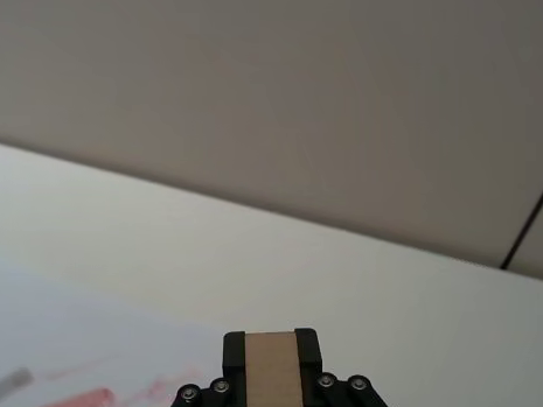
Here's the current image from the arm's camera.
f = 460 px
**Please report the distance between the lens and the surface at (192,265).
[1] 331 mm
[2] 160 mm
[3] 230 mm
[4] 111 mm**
1

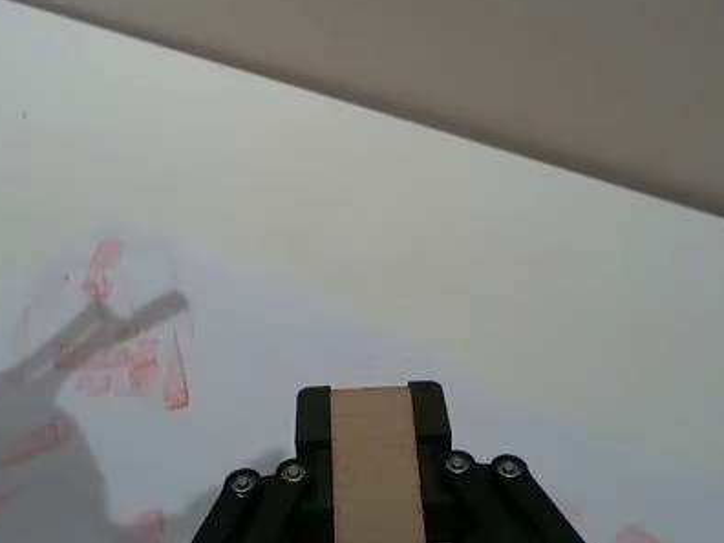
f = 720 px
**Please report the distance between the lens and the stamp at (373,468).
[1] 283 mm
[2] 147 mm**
2

